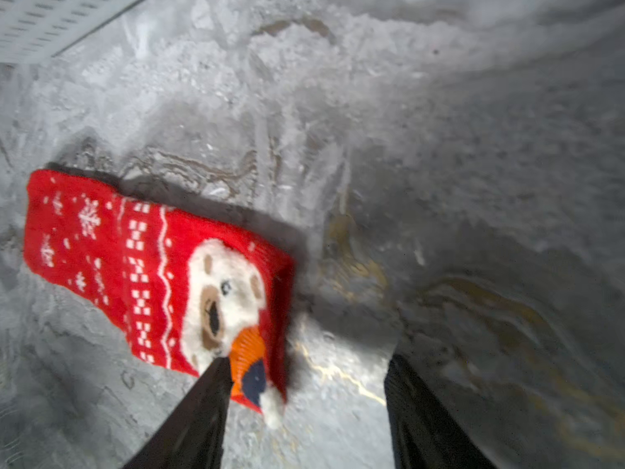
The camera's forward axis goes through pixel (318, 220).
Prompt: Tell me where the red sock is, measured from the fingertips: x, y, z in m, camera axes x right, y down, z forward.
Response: (-0.061, -0.024, 0.035)

